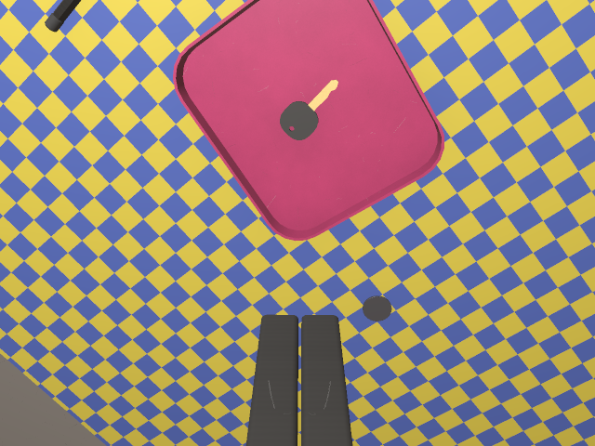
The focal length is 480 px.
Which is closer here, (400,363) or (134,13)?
(134,13)

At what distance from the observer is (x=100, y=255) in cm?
43.5

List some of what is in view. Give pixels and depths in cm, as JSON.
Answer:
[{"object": "tray", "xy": [355, 120], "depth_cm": 36.6}, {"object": "key", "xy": [304, 114], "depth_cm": 36.5}, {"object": "coin", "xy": [376, 308], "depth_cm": 42.7}]

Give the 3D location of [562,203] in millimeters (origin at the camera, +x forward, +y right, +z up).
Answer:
(379, 210, 15)

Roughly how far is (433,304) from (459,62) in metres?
0.203

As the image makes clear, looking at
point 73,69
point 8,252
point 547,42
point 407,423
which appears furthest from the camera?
point 407,423

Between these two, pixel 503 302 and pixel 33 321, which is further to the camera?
pixel 33 321

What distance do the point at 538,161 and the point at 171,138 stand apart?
289mm

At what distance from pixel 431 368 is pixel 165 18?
37.6cm

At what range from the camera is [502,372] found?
1.451ft

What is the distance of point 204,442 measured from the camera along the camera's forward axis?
50.9cm

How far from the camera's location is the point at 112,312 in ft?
1.501

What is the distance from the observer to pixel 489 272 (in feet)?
1.333

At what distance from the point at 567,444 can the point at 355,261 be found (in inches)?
11.23

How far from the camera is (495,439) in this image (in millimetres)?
472

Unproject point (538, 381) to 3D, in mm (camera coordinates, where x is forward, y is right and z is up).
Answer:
(442, 223, -147)

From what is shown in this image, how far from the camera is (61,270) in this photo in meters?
0.445

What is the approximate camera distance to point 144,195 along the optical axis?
40.9 centimetres
